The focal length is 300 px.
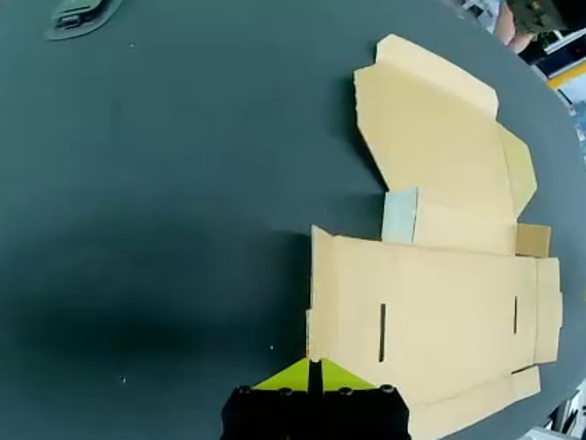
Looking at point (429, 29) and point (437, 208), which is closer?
point (437, 208)

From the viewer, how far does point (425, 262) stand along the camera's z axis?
0.219m

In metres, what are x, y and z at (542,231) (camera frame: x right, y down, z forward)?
(0.267, 0.004, 0.233)

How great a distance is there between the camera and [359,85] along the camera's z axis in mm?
213

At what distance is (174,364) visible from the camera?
0.155m

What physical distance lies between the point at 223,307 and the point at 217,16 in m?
0.248

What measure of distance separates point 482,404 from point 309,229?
0.816 feet

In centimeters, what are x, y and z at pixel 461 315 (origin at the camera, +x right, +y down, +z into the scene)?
(15.0, 8.3, 22.1)

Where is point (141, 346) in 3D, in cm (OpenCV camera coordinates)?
(-9.6, 7.4, 15.2)

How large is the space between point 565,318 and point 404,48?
1.486 ft

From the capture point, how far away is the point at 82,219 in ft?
0.515

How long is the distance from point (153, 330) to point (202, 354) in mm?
34

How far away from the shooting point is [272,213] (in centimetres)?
19.3

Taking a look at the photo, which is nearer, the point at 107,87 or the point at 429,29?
the point at 107,87

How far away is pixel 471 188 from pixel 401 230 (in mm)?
121

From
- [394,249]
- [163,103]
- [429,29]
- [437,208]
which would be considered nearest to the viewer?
[163,103]

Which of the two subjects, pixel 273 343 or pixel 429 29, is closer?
pixel 273 343

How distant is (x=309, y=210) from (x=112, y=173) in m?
0.139

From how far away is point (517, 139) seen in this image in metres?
0.280

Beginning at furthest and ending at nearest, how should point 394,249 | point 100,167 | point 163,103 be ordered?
point 394,249, point 163,103, point 100,167

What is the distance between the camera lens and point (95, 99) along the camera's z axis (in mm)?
173

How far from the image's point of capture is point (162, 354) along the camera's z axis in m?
0.155

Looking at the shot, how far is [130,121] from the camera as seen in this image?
17.8cm
